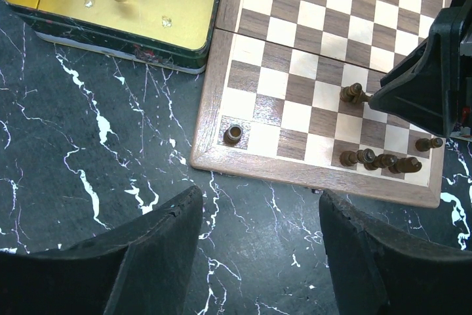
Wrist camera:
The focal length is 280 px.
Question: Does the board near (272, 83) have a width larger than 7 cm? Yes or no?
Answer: Yes

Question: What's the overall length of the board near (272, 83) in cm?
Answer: A ruler laid along the board near (272, 83) would read about 25.9 cm.

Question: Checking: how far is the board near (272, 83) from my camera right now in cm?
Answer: The estimated depth of the board near (272, 83) from the camera is 29.7 cm.

